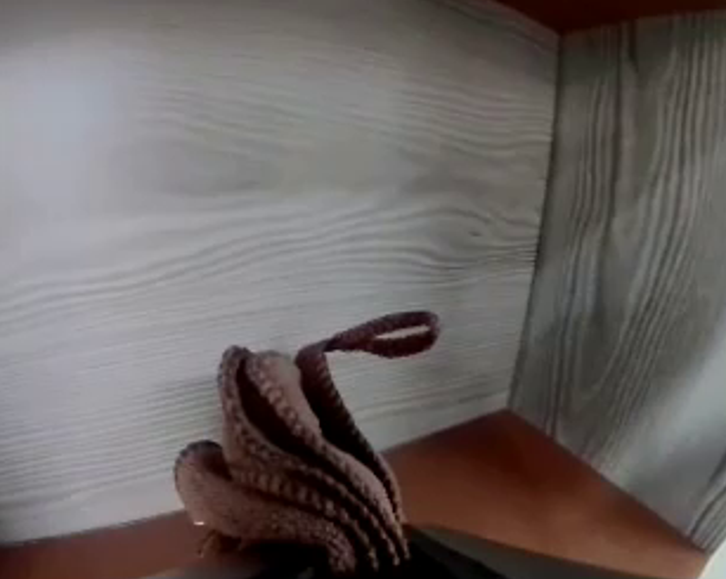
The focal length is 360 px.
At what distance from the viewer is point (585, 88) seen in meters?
0.14

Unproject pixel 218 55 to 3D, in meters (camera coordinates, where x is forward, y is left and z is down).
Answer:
(0.096, 0.042, -0.071)

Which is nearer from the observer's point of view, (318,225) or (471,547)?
(471,547)

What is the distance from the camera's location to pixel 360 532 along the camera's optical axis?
82 mm

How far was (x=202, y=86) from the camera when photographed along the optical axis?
9.7cm

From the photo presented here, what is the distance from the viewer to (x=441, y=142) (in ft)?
0.45

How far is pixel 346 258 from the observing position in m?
0.13

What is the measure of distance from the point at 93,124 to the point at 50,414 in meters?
0.10

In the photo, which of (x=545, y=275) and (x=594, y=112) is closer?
(x=594, y=112)

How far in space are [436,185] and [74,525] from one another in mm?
202

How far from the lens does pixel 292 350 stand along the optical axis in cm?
12.9

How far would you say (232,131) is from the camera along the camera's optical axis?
104 mm

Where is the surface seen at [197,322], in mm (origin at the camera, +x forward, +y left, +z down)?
(113, 55, 10)

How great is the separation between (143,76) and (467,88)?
4.52 inches

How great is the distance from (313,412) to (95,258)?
0.08 metres

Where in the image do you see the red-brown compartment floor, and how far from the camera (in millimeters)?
[516, 478], 145 millimeters

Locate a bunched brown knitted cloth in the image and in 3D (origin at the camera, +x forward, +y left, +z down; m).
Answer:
(301, 454), at (0.084, 0.016, 0.042)

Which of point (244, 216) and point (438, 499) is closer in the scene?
point (244, 216)

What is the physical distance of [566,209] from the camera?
16.1 cm
